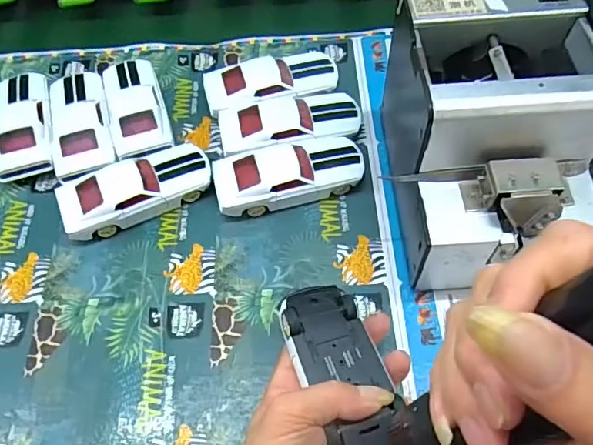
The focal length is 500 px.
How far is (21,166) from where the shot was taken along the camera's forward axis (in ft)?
1.479

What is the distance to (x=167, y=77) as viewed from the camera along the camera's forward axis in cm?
53.0

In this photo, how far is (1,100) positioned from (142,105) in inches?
5.75

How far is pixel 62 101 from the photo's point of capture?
0.482 metres

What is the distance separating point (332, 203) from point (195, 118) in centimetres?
17.1

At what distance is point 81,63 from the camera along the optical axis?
54.7 centimetres

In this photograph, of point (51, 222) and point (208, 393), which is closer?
point (208, 393)

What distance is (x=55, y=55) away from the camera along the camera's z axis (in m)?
0.553

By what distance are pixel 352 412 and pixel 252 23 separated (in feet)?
1.632

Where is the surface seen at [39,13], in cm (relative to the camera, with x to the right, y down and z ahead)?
(-32.7, -26.6, 63.7)

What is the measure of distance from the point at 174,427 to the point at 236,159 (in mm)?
218

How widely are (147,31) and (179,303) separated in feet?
1.325

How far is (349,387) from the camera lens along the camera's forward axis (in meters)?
0.292

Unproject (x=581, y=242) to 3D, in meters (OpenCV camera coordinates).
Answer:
(0.086, 0.006, 0.152)

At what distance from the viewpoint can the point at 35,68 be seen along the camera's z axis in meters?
0.541

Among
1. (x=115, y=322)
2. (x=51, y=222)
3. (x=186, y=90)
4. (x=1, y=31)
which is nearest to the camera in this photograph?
(x=115, y=322)

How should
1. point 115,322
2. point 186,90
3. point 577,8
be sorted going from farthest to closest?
1. point 186,90
2. point 115,322
3. point 577,8

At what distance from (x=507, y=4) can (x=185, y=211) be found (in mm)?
300

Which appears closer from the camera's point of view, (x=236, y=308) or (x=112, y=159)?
(x=236, y=308)

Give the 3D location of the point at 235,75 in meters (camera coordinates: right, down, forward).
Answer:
(-0.059, -0.143, 0.485)

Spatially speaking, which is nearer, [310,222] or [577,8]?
[577,8]

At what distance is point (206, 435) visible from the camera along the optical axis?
35.1cm

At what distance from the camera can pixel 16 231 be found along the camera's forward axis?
44.3cm
